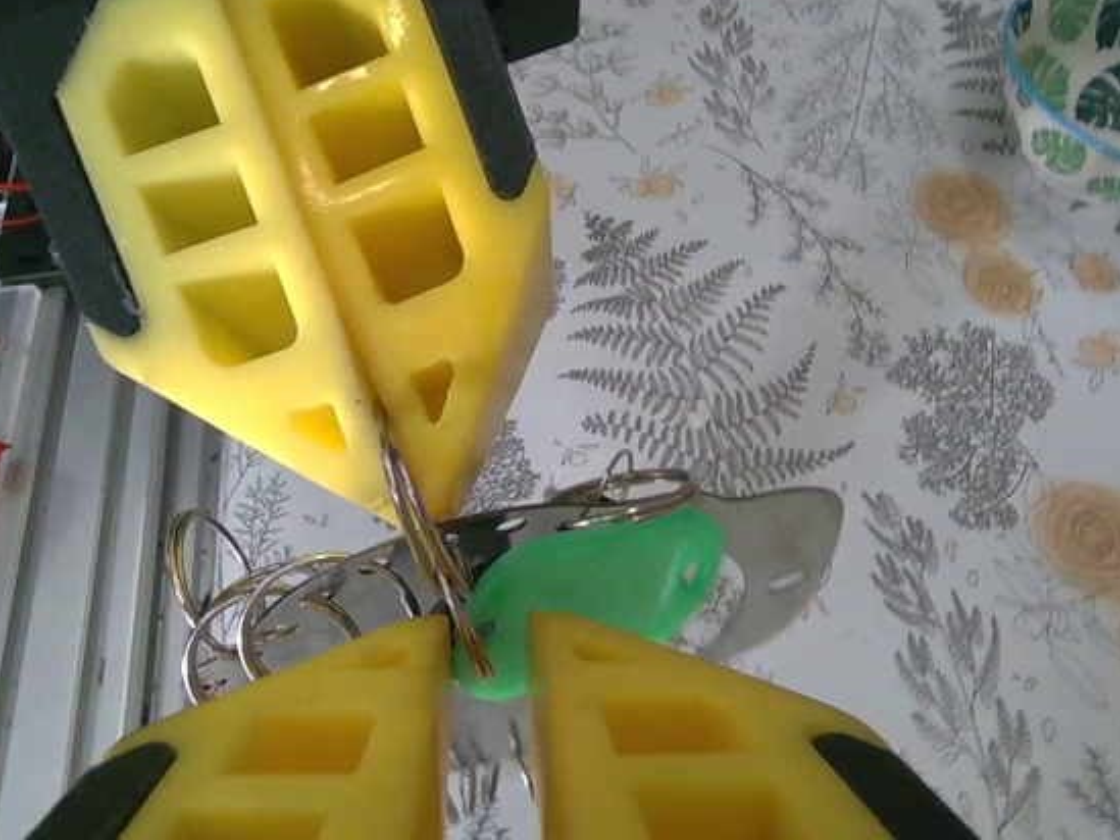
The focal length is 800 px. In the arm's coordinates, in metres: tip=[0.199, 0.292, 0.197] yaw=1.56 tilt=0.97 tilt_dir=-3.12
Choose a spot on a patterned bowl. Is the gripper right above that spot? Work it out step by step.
Patterned bowl: pixel (1078, 66)
Spot straight below the gripper: (509, 756)
Error right in the image ≈ 0.264 m
Error up in the image ≈ 0.272 m
Image right, in the arm's axes = (cos(yaw), sin(yaw)) = (cos(1.56), sin(1.56)) = (0.011, 1.000)
Image up, in the arm's axes = (-sin(yaw), cos(yaw)) = (-1.000, 0.011)
Move = error right × image right + error up × image up = 0.264 × (0.011, 1.000) + 0.272 × (-1.000, 0.011) = (-0.269, 0.267) m
Goal = tip + move = (0.199, 0.292) + (-0.269, 0.267) = (-0.070, 0.559) m
Length of the move = √((-0.269)² + 0.267²) = 0.379 m
Lined up (within 0.02 m)? 0.379 ≥ 0.02, so no
